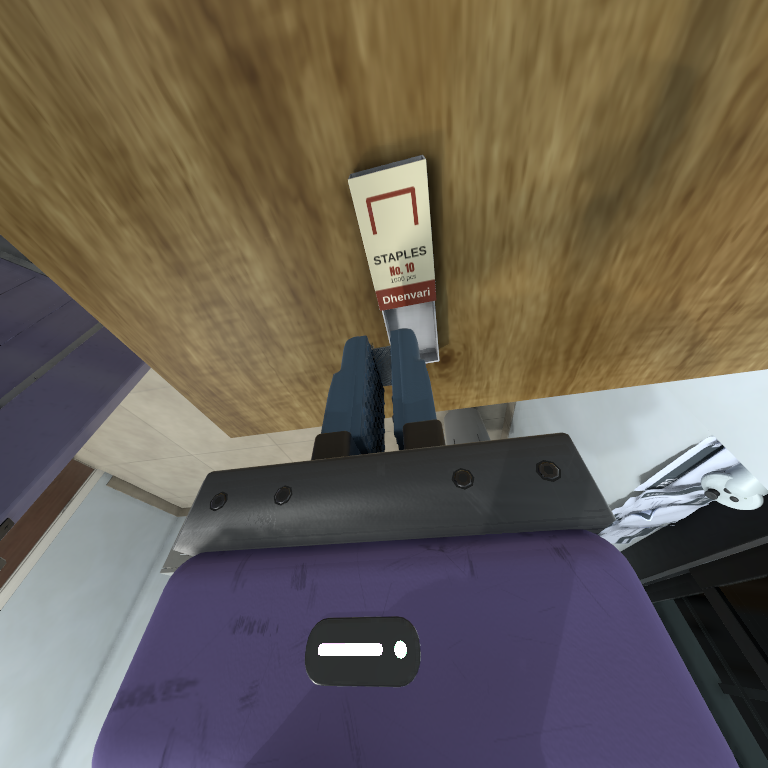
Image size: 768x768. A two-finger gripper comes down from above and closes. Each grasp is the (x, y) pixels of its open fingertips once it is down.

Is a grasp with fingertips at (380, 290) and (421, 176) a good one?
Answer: No

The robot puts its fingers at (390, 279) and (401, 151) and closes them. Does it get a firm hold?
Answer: No

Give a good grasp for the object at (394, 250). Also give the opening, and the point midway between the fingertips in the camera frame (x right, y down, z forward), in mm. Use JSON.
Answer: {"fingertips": [[345, 253], [454, 228]], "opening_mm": 54, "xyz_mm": [7, -70, 132]}

